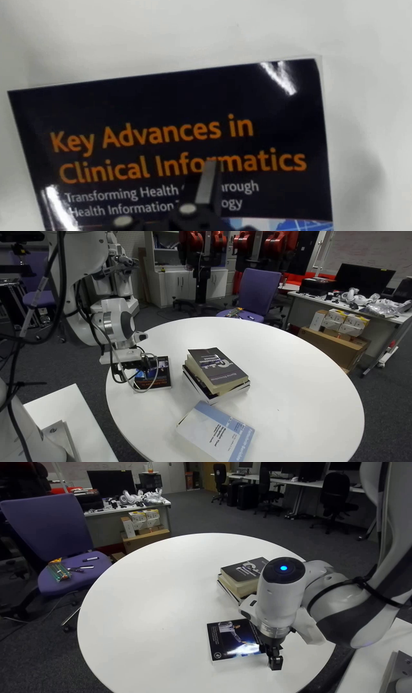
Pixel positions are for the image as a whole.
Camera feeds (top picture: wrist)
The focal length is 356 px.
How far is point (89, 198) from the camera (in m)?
0.20
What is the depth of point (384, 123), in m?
0.17
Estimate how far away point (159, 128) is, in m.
0.18
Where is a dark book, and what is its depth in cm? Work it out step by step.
Position in the image: (168, 148)
Edges: (36, 196), (323, 118)
Apparent size = sqrt((323 - 36)**2 + (196 - 118)**2) = 297 px
Real size ~ 16.3 cm
Distance = focal length * real size / apparent size = 356 * 16.3 / 297 = 19.5 cm
